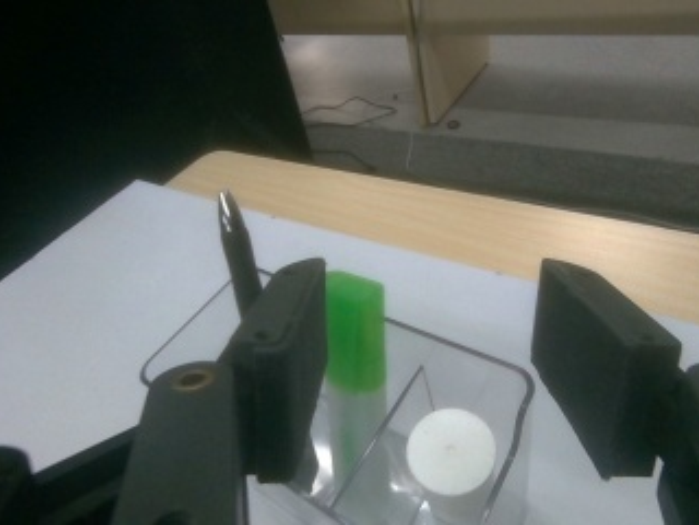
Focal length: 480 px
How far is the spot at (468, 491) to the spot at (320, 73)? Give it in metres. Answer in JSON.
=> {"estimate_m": 2.47}
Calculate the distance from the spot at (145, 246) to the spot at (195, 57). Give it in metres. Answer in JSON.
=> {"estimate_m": 1.04}
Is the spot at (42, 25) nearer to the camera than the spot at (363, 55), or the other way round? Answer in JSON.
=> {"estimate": "spot at (42, 25)"}
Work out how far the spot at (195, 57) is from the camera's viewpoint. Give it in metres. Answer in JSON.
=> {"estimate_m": 1.29}
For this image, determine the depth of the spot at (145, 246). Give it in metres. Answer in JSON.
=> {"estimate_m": 0.42}
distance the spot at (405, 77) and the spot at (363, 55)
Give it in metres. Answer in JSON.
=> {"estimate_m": 0.41}
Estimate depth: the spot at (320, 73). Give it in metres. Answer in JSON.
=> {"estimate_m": 2.38}
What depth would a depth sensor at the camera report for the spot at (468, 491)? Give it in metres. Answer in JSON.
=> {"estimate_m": 0.13}
